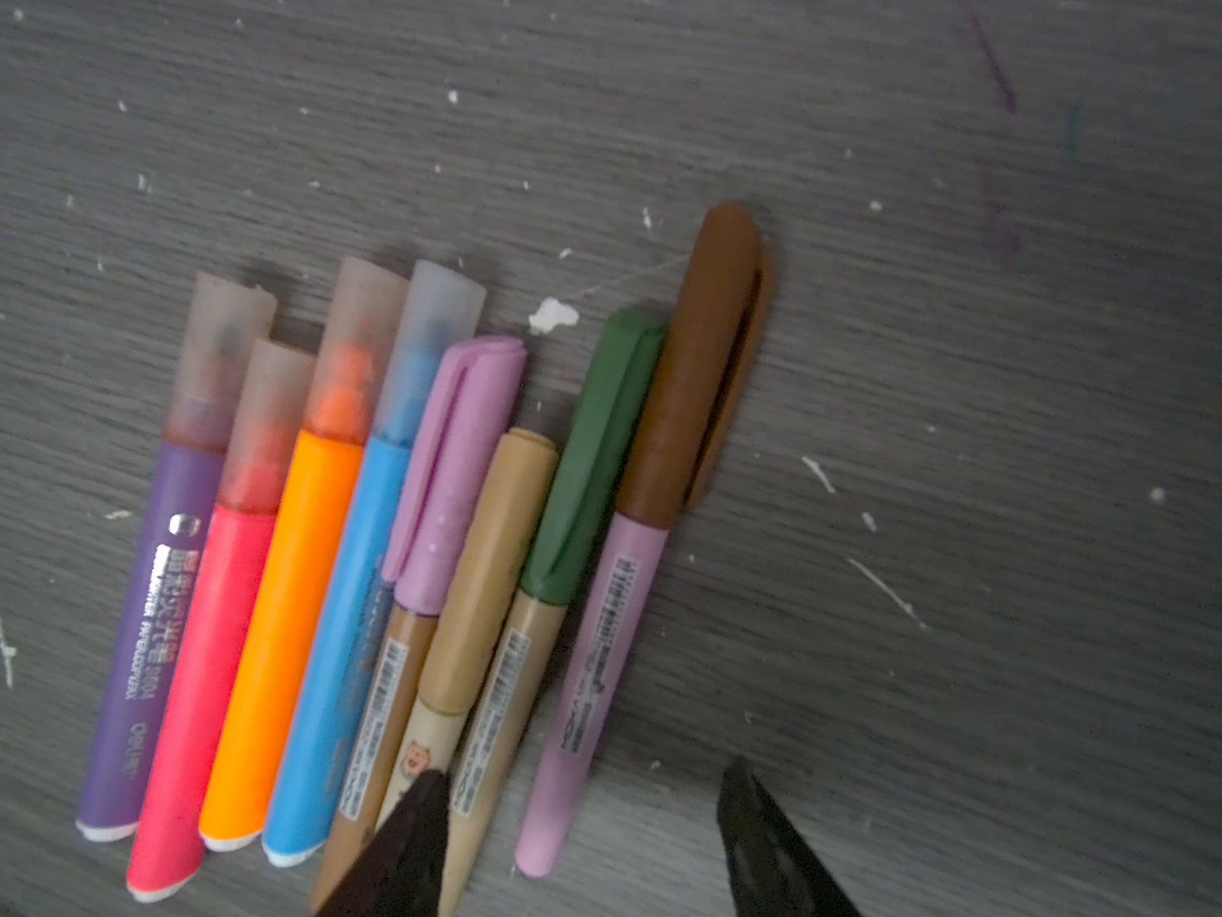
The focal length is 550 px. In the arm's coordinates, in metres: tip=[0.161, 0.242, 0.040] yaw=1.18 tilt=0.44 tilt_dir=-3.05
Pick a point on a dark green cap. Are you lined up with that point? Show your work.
Dark green cap: pixel (626, 357)
Going straight down, the gripper lands at: (610, 724)
Error right in the image ≈ 0.004 m
Error up in the image ≈ 0.072 m
Image right, in the arm's axes = (cos(yaw), sin(yaw)) = (cos(1.18), sin(1.18)) = (0.381, 0.925)
Image up, in the arm's axes = (-sin(yaw), cos(yaw)) = (-0.925, 0.381)
Move = error right · image right + error up · image up = 0.004 · (0.381, 0.925) + 0.072 · (-0.925, 0.381) = (-0.065, 0.031) m
Goal = tip + move = (0.161, 0.242) + (-0.065, 0.031) = (0.096, 0.273) m
Distance to move = √((-0.065)² + 0.031²) = 0.072 m
Lined up (within 0.02 m)? 0.072 ≥ 0.02, so no
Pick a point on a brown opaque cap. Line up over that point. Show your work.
Brown opaque cap: pixel (729, 282)
Going straight down, the gripper lands at: (610, 724)
Error right in the image ≈ 0.023 m
Error up in the image ≈ 0.085 m
Image right, in the arm's axes = (cos(yaw), sin(yaw)) = (cos(1.18), sin(1.18)) = (0.381, 0.925)
Image up, in the arm's axes = (-sin(yaw), cos(yaw)) = (-0.925, 0.381)
Move = error right · image right + error up · image up = 0.023 · (0.381, 0.925) + 0.085 · (-0.925, 0.381) = (-0.070, 0.054) m
Goal = tip + move = (0.161, 0.242) + (-0.070, 0.054) = (0.091, 0.296) m
Distance to move = √((-0.070)² + 0.054²) = 0.088 m
Lined up to begin with (within 0.02 m)? 0.088 ≥ 0.02, so no
